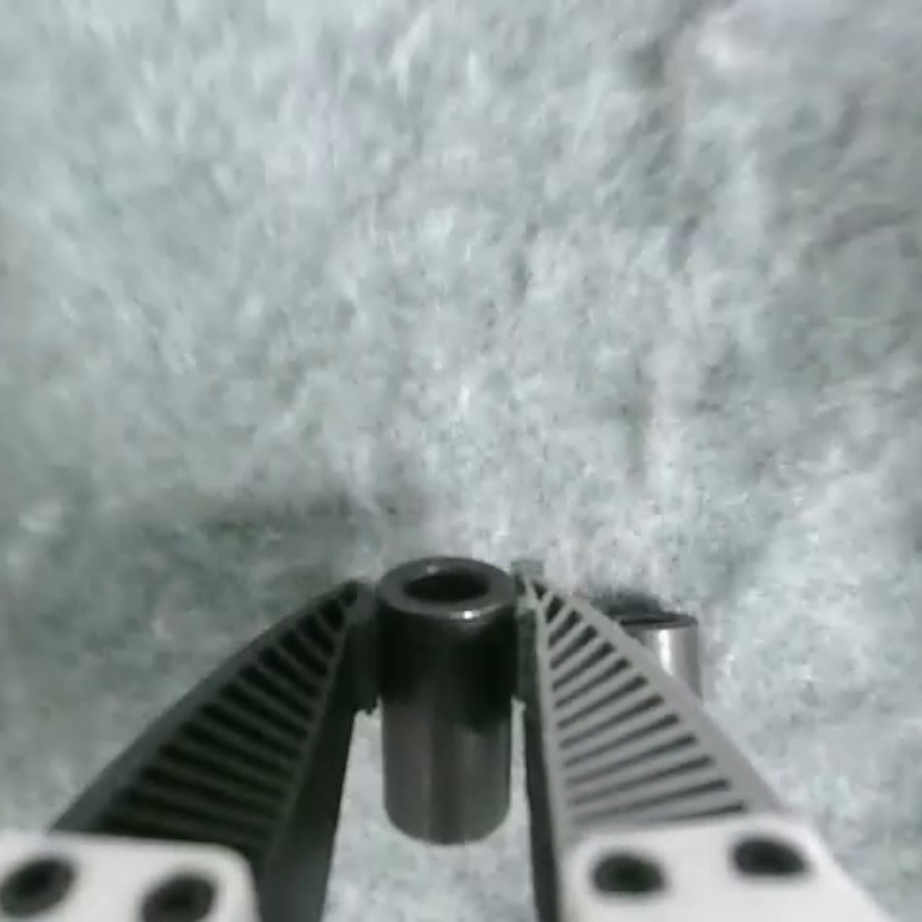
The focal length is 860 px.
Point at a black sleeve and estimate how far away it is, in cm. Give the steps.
Location: (446, 721)
Endpoints: (446, 558), (446, 844)
Size in the image = 844 - 558 = 286 px
Actual size ≈ 4.0 cm
Depth = focal length · actual size / size in the image = 860 · 4.0 / 286 = 12.0 cm
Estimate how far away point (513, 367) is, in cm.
14.9
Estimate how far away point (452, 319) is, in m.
0.149
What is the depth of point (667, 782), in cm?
8.3
